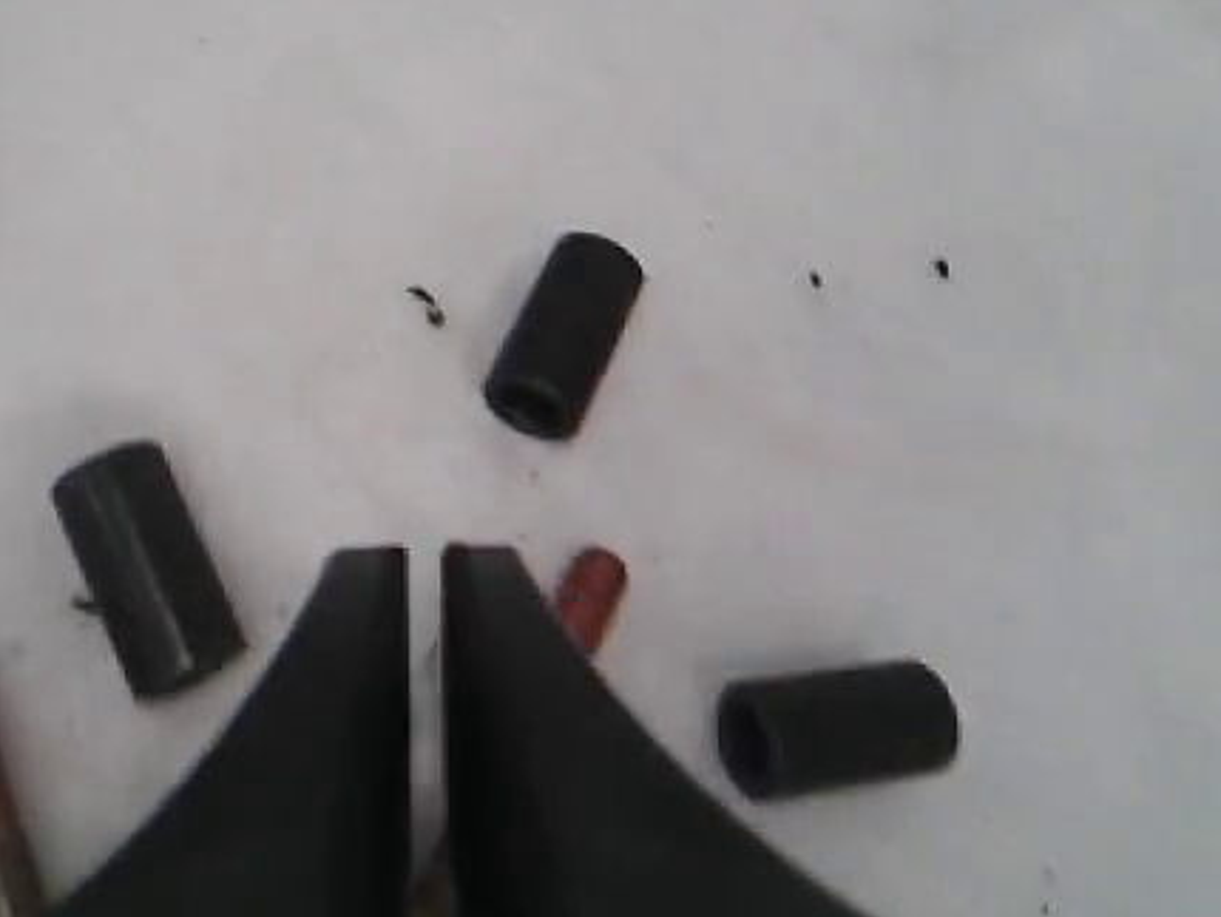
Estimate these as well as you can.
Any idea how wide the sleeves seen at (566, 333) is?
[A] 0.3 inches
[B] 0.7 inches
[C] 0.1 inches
[B]
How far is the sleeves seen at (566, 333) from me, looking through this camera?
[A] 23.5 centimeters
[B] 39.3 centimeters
[A]
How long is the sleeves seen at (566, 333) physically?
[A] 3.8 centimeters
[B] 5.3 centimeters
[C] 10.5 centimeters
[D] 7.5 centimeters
[A]
